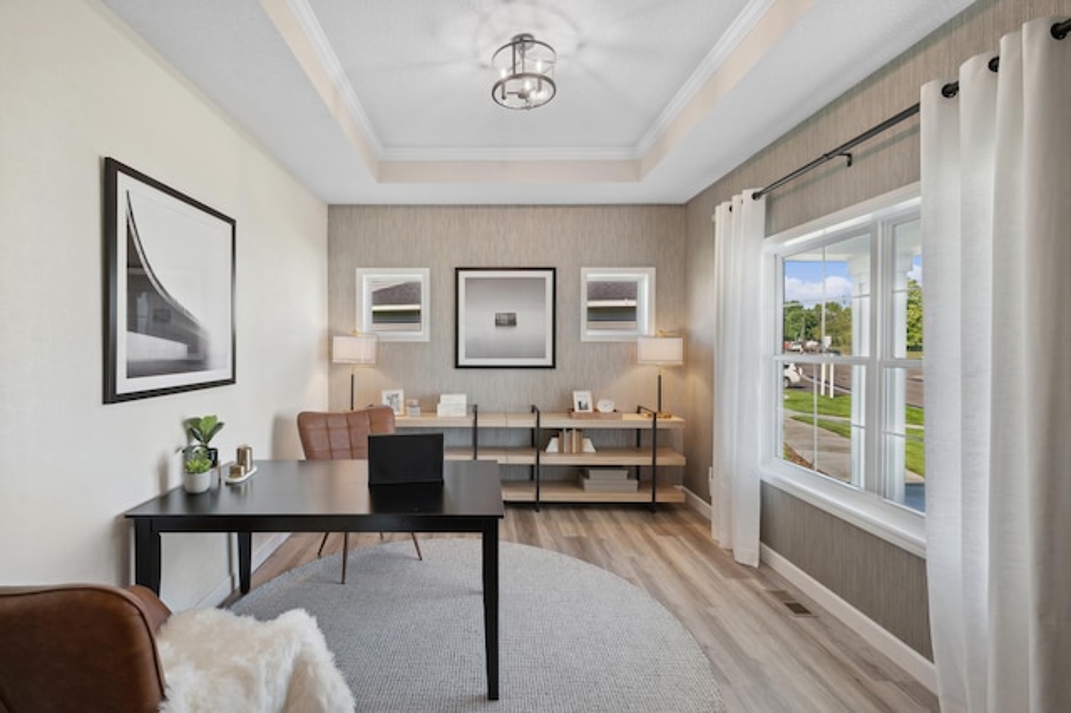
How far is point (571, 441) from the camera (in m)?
4.195
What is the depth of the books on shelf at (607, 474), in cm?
414.5
